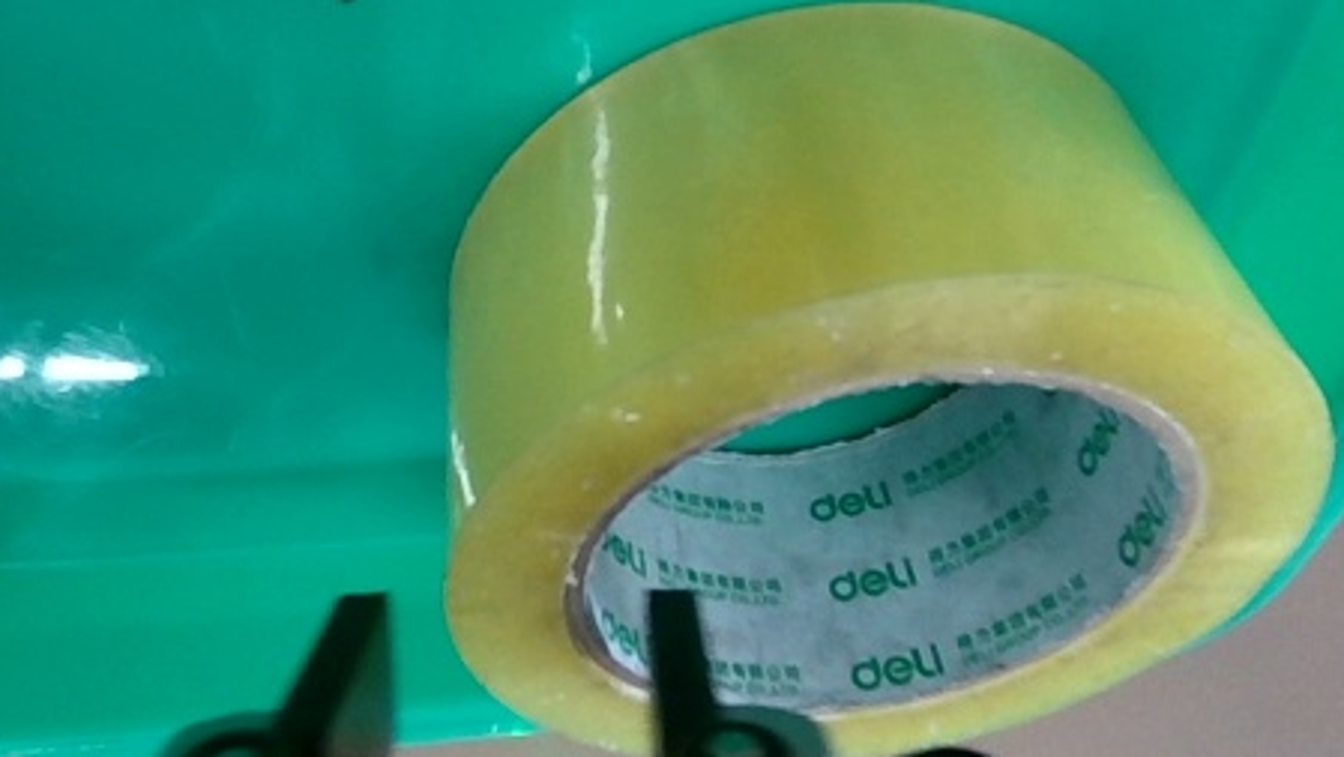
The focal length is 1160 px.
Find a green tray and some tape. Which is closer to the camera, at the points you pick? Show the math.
Green tray: at (40, 219), depth ≈ 15.7 cm
Tape: at (806, 213), depth ≈ 12.2 cm
Compare the depths: 12.2 < 15.7
Closer: tape
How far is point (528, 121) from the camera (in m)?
0.153
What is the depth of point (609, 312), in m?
0.126
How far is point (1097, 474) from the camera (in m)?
0.167
